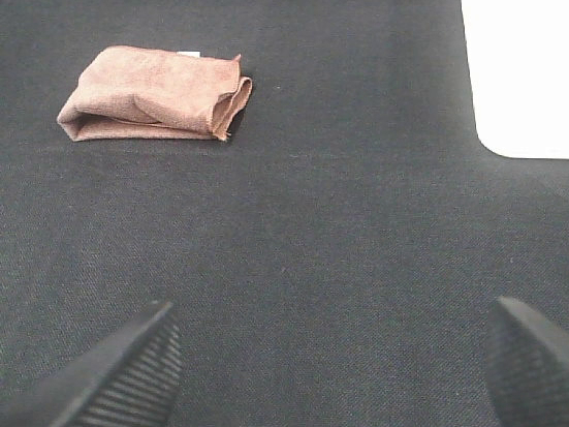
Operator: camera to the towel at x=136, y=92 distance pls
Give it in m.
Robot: roughly 0.485 m
